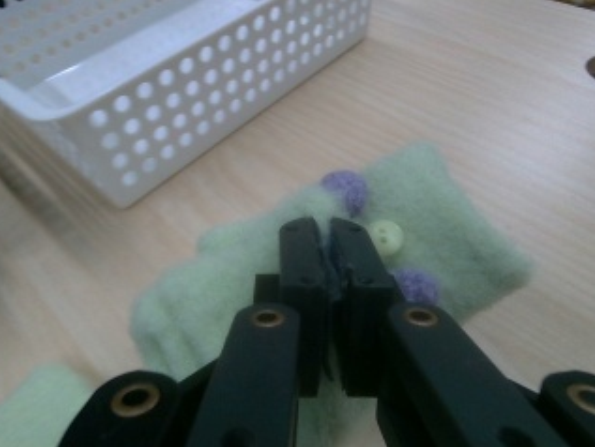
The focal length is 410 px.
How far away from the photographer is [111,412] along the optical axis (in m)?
0.05

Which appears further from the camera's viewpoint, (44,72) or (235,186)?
(44,72)

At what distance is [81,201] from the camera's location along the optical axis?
0.26 metres

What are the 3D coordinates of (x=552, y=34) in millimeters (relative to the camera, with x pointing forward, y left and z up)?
(351, -215, 159)

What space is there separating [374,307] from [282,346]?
22mm

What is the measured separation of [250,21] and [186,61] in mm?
51

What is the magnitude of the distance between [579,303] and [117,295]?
242mm

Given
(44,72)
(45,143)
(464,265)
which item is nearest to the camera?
(464,265)

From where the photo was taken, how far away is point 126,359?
200 millimetres

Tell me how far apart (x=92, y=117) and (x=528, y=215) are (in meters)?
0.25

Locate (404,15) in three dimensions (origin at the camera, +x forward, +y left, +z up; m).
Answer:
(0.381, -0.099, 0.193)

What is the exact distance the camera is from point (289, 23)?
0.28 metres

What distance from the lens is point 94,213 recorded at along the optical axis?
10.15 inches

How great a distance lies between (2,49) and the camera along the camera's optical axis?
12.77 inches

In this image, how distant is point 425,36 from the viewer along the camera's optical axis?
360mm

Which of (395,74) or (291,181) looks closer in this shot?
(291,181)

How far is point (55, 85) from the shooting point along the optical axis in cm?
35.0
